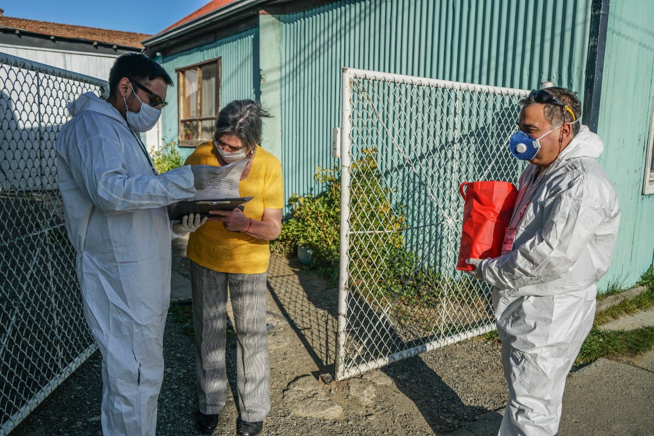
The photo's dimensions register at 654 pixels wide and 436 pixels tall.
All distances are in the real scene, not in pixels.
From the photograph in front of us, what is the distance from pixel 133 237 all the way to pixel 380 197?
12.4 ft

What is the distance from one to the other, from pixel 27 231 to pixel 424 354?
3.09 meters

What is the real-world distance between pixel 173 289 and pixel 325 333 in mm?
1977

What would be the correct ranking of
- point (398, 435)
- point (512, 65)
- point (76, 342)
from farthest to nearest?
point (512, 65), point (76, 342), point (398, 435)

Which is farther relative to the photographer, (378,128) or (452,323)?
(378,128)

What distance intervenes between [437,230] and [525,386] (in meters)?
3.41

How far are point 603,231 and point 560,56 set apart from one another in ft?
9.73

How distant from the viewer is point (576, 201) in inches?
76.5

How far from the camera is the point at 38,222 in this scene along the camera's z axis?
3.07m

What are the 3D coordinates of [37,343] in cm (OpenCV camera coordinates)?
(-234, 101, 388)

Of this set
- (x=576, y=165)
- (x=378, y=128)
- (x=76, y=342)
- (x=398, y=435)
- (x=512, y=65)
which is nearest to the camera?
(x=576, y=165)

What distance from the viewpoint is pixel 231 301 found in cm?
285

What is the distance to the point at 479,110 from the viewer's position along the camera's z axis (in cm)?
505

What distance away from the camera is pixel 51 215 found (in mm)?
3275

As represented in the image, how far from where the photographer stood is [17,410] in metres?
2.84

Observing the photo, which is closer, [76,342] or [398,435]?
[398,435]

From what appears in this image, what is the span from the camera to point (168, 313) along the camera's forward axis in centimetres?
472

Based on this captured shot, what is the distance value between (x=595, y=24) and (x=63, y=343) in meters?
4.94

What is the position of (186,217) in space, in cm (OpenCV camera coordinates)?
(-70, 0, 239)

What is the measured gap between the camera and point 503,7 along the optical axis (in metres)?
4.77

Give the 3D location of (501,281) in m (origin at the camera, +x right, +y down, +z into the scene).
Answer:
(0.78, 0.29, 2.15)

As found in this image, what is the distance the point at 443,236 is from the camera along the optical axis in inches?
206

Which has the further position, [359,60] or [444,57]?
[359,60]
